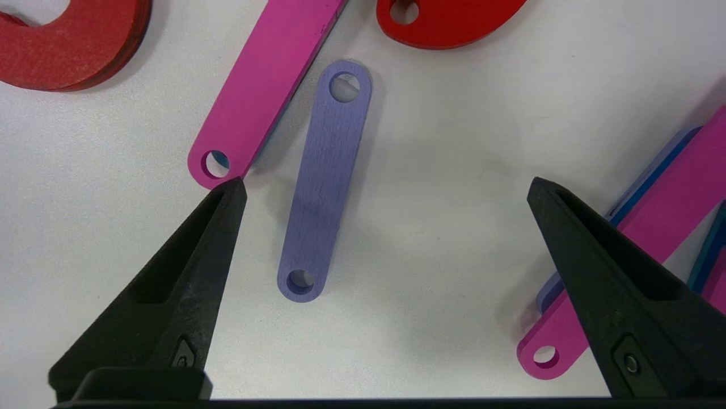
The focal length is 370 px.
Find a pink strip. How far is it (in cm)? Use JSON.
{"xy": [296, 21], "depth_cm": 11.5}
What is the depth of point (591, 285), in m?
0.087
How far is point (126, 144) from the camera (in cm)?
13.3
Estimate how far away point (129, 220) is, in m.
0.138
